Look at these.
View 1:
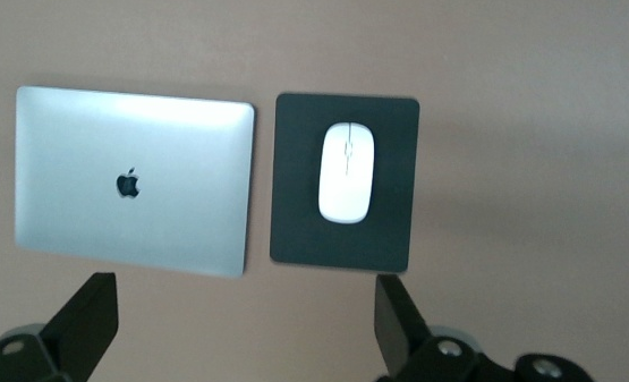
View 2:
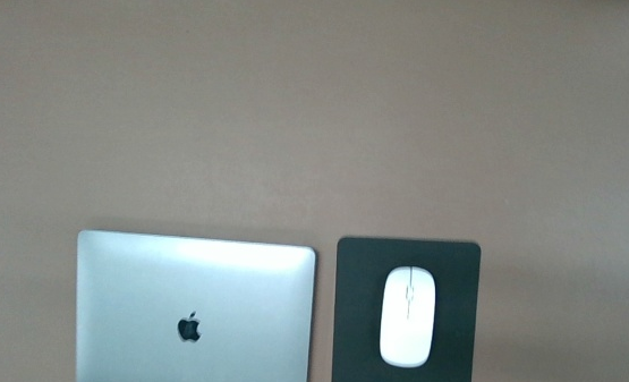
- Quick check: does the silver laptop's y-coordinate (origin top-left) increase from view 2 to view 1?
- no
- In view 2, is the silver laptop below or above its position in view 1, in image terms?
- below
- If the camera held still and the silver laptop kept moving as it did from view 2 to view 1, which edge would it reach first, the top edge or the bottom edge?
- the top edge
